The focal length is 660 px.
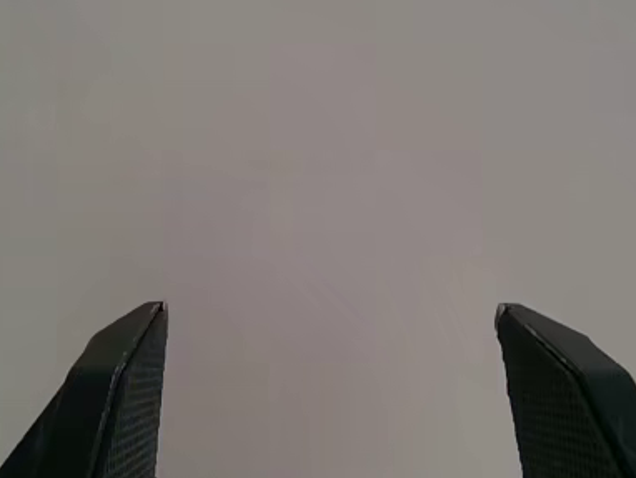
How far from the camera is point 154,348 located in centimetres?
9.4

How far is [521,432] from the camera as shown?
98 millimetres

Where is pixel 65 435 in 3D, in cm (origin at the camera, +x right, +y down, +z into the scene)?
(-2.8, 2.2, 7.1)

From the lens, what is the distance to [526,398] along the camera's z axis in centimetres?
9.5

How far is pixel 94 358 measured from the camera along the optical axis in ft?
0.272

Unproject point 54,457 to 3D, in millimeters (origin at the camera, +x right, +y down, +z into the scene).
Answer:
(-28, 23, 69)

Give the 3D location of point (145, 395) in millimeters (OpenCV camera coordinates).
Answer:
(-23, 21, 88)

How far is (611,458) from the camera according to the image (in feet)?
0.238

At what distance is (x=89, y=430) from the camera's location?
72mm

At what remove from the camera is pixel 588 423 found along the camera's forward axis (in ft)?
0.253

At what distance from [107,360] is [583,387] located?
5.8 cm

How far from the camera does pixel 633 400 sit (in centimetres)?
7.9

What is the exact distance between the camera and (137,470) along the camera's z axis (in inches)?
3.18
